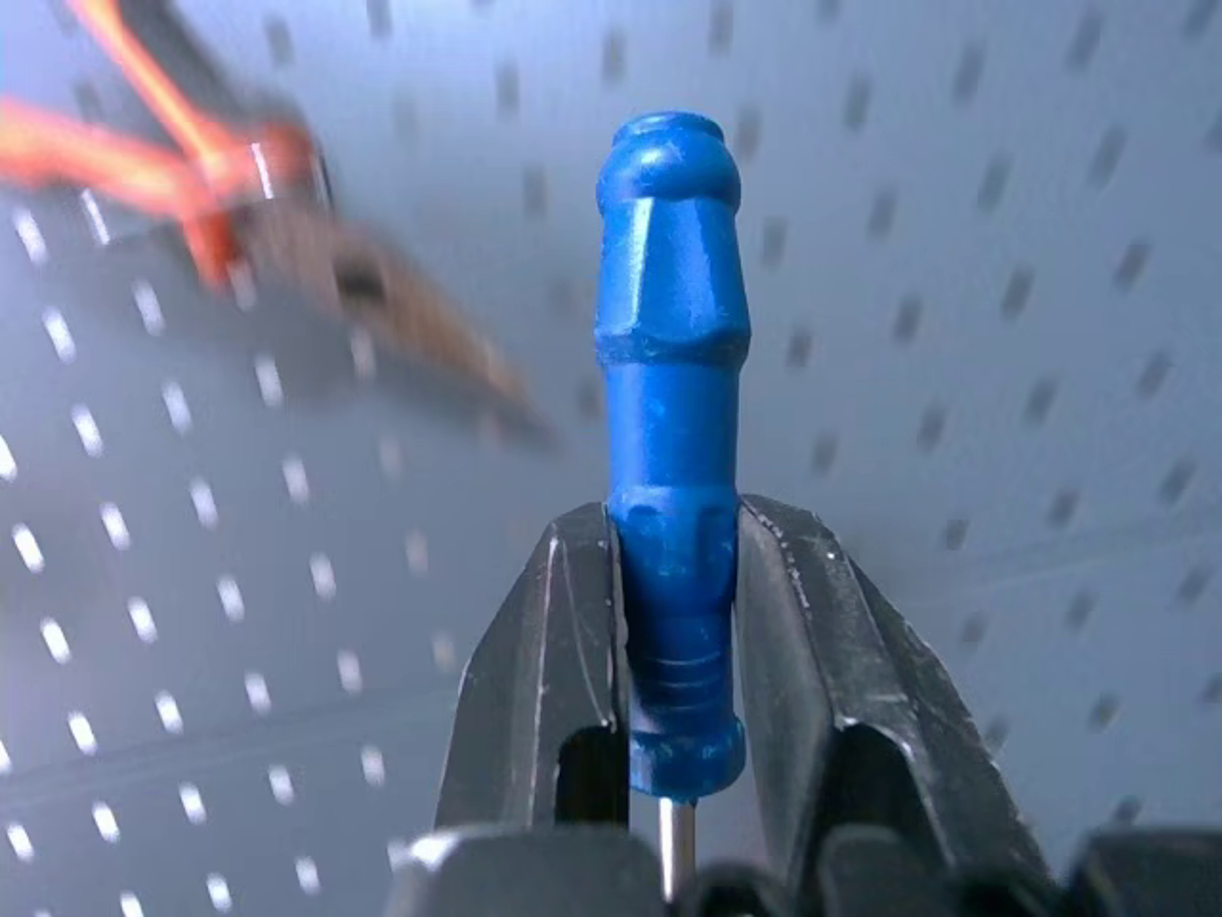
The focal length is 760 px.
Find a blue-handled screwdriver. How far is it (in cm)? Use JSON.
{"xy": [669, 383], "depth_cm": 9.2}
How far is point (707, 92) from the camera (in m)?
0.18
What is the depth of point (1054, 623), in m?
0.21
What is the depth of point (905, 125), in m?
0.18
